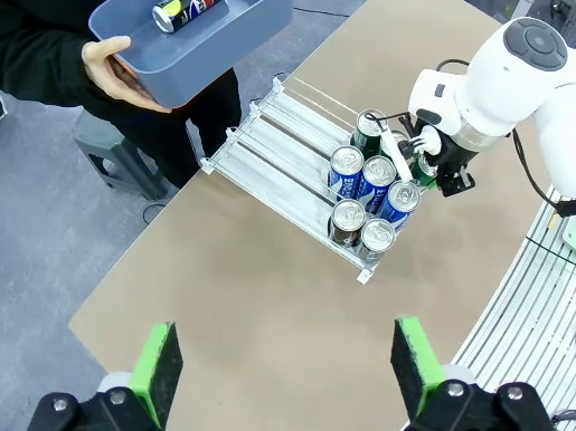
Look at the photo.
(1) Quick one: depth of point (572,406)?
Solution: 69.9cm
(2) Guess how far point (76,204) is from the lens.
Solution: 173.3cm
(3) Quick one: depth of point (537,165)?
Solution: 74.2cm
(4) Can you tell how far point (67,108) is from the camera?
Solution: 190.4cm
